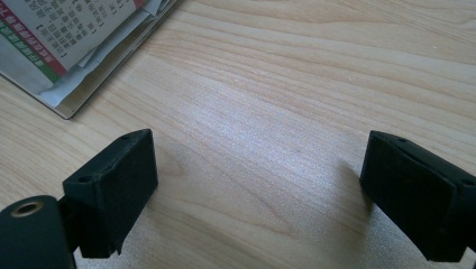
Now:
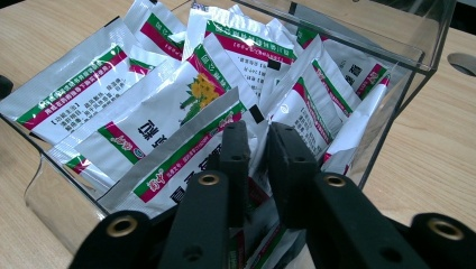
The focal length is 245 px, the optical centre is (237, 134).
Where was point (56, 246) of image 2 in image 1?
out of view
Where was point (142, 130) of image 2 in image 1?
out of view
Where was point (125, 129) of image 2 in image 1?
out of view
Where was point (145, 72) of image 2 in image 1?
out of view
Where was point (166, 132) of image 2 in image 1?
out of view
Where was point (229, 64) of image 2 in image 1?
out of view
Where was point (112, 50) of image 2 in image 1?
out of view
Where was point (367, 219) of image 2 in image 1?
on the gripper
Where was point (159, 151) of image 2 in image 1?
out of view
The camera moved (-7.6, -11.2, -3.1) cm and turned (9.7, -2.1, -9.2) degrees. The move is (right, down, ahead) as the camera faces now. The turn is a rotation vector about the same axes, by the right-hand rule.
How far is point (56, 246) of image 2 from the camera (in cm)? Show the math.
In image 1: out of view, so can't triangulate
Depth ≈ 16.6 cm
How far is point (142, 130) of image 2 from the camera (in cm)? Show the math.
In image 1: out of view, so can't triangulate
Depth ≈ 10.2 cm
